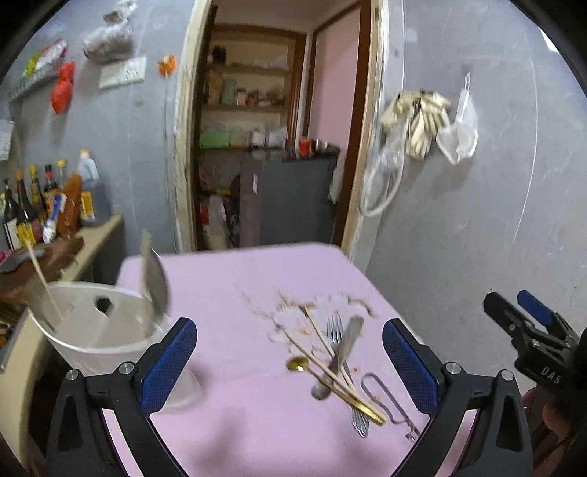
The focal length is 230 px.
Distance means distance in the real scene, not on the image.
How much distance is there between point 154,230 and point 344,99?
4.159 ft

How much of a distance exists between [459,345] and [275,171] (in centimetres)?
111.9

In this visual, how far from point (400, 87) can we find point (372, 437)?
1.101m

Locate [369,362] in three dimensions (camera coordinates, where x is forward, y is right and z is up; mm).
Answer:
(266, 107, -143)

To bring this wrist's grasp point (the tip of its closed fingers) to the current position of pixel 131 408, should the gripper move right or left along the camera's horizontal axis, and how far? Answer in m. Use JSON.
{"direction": "left", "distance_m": 0.047}

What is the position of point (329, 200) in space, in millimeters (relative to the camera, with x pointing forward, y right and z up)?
(1307, 235, 327)

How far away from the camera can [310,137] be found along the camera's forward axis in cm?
165.3

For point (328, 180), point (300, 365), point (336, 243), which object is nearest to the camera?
point (300, 365)

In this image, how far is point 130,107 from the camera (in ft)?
1.494

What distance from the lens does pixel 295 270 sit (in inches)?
17.52

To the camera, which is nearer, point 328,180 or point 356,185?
point 356,185

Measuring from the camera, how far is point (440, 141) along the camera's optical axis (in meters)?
0.503

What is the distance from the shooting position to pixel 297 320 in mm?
334

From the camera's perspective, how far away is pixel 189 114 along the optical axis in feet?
1.896

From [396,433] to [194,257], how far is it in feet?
1.482

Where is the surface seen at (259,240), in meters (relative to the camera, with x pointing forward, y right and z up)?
(1.279, -0.176, 0.087)

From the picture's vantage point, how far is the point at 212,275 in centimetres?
40.1

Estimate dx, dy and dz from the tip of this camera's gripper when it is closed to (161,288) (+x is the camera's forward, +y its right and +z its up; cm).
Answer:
(0.9, -9.0, 1.2)

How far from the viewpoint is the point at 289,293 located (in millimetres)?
388

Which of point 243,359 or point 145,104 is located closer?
point 243,359

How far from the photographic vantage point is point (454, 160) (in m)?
0.504

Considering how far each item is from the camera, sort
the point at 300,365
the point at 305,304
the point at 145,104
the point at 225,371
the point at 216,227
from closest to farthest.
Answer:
the point at 225,371 → the point at 300,365 → the point at 305,304 → the point at 145,104 → the point at 216,227

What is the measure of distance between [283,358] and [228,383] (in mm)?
79

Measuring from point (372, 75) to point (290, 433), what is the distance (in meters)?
1.090

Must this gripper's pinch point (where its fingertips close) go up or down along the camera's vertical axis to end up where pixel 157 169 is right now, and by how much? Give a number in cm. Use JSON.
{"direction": "up", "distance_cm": 31.4}

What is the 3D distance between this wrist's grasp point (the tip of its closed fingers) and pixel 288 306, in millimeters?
235

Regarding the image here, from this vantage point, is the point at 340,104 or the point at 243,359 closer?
the point at 243,359
